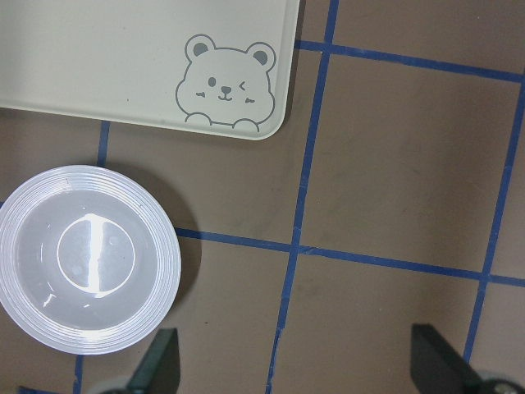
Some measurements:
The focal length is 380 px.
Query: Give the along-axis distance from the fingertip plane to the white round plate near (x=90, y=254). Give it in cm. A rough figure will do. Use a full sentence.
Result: Along the tool axis, the white round plate near (x=90, y=254) sits beyond the tool tip by 29 centimetres.
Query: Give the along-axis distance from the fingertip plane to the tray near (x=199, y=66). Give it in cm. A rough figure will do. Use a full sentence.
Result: Along the tool axis, the tray near (x=199, y=66) sits beyond the tool tip by 30 centimetres.
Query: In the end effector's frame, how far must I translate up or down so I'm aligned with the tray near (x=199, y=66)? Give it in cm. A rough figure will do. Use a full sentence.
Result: The gripper's vertical error to the tray near (x=199, y=66), expressed in its own frame, is 18 centimetres up.
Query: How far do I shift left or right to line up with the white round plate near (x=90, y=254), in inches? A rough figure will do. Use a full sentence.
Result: Laterally, the white round plate near (x=90, y=254) lies away from the gripper tips by 9 inches to the left.
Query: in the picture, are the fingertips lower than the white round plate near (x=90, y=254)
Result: Yes.
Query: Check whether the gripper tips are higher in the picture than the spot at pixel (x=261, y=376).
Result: Yes.
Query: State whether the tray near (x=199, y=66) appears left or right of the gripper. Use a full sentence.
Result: In this image, the tray near (x=199, y=66) sits on the gripper's left.
